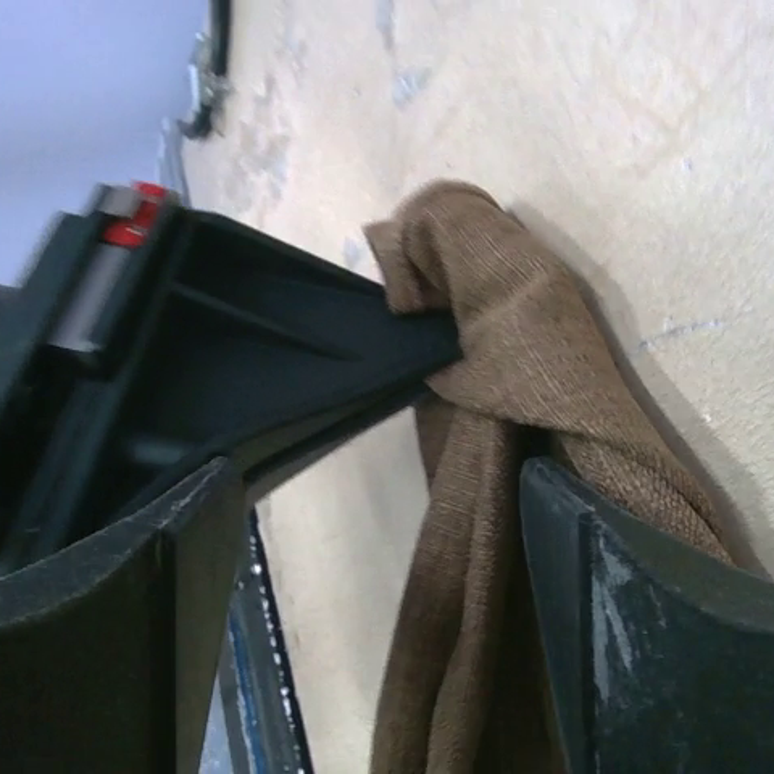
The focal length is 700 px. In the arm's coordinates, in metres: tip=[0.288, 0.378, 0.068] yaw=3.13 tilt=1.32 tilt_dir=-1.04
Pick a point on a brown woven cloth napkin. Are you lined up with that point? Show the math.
Brown woven cloth napkin: pixel (463, 710)
Spot straight below the gripper: (491, 469)
Offset right in the image: about -0.006 m
Offset up in the image: about -0.056 m
Image right, in the arm's axes = (cos(yaw), sin(yaw)) = (cos(3.13), sin(3.13)) = (-1.000, 0.012)
Image up, in the arm's axes = (-sin(yaw), cos(yaw)) = (-0.012, -1.000)
Move = offset right * image right + offset up * image up = -0.006 * (-1.000, 0.012) + (-0.056) * (-0.012, -1.000) = (0.007, 0.056) m
Target = tip + move = (0.288, 0.378) + (0.007, 0.056) = (0.295, 0.434) m
Length of the move = sqrt(0.007^2 + 0.056^2) = 0.056 m
Lined up (within 0.02 m)? 0.056 >= 0.02, so no
